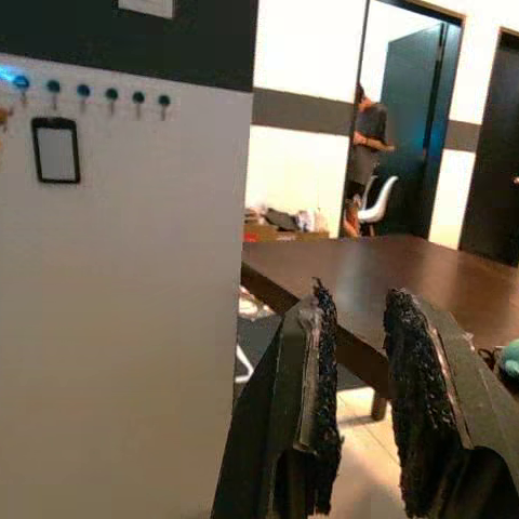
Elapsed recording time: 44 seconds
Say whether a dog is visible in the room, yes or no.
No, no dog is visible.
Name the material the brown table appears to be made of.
Wood, or something wood-like.
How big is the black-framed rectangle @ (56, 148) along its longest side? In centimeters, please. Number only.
9.3
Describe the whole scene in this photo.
A dark gripper with two rough-edged fingers points into a room with a dark brown table and a large pale panel on the left that has a row of round-headed pins or magnets and a small black-framed rectangle. Behind the table, a person in dark clothes stands near an open doorway beside a white chair. The walls are white with a dark horizontal stripe.
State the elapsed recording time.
44 seconds
